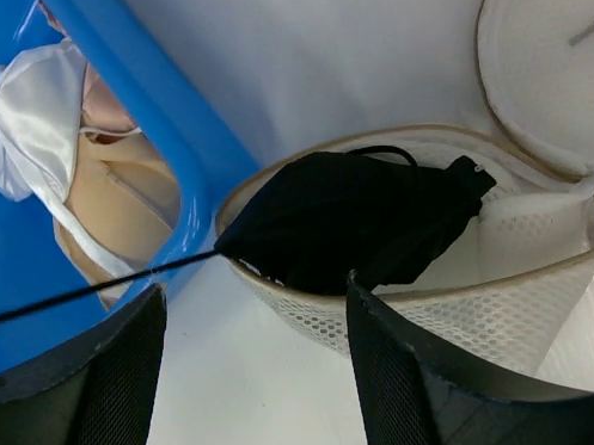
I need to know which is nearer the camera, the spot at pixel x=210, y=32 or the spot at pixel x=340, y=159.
the spot at pixel x=340, y=159
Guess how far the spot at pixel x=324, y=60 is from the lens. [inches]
13.0 inches
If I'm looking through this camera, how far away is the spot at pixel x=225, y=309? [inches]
15.9 inches
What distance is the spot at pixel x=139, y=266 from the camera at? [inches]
15.4 inches
